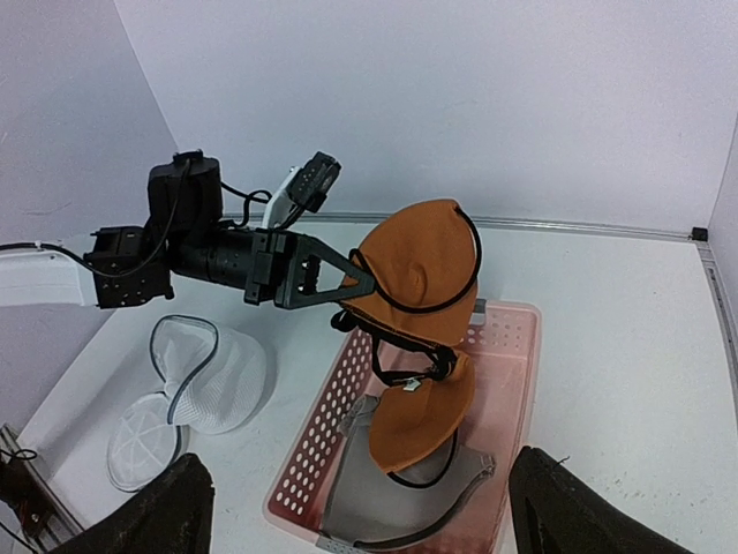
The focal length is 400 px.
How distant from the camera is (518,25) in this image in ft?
1.504

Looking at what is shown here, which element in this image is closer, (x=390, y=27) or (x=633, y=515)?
(x=633, y=515)

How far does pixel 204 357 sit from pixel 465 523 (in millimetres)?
358

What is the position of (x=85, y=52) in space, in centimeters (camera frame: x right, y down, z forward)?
(-60.8, -49.8, 62.8)

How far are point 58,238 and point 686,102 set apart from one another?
45.50 inches

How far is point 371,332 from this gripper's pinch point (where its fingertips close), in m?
0.275

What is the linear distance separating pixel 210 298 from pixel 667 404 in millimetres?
739

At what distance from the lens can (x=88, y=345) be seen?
2.325ft

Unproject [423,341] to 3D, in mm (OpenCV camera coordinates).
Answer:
(58, 58, 360)

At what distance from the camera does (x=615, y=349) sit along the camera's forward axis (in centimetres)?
41.7

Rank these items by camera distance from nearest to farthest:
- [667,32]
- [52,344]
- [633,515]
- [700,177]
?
[633,515], [667,32], [700,177], [52,344]

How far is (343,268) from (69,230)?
69.7cm

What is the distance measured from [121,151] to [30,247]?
1.937ft

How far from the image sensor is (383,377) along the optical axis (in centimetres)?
41.5

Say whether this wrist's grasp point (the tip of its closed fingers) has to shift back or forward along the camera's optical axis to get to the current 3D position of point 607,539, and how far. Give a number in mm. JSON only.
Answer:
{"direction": "back", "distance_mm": 43}

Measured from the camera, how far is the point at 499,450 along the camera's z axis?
373mm

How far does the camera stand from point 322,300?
34.7 centimetres

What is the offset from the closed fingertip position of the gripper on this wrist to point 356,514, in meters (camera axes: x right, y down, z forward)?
(-0.004, 0.156, 0.213)

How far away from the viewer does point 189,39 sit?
67.5 cm

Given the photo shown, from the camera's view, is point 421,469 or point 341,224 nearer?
point 421,469

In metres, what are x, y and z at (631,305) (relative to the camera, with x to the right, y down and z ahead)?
(0.368, 0.037, 0.453)

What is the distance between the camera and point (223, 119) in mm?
795

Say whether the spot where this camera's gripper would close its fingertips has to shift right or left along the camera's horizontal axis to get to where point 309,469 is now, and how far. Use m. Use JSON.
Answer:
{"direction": "left", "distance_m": 0.053}

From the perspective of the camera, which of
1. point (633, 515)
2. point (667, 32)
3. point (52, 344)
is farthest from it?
point (52, 344)

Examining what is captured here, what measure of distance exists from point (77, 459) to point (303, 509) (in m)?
0.425

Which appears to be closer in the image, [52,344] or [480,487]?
[480,487]

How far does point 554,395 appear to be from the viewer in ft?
1.321
